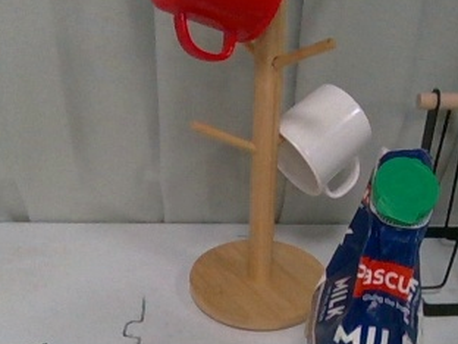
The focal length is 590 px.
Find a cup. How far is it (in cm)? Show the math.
Location: (326, 130)
Edge pixels: (289, 179), (360, 109)
Size in pixels = sqrt((360 - 289)**2 + (179 - 109)**2) = 100 px
Physical size ~ 8.6 cm
Depth = focal length * physical size / size in pixels = 590 * 8.6 / 100 = 50.7 cm
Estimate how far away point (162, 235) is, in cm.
61.3
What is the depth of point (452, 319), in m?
0.51
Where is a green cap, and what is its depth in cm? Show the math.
Location: (404, 188)
Edge pixels: (375, 176), (433, 205)
Size in pixels = sqrt((433 - 375)**2 + (205 - 176)**2) = 65 px
Physical size ~ 2.9 cm
Depth = focal length * physical size / size in pixels = 590 * 2.9 / 65 = 26.3 cm
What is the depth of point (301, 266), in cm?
54.9
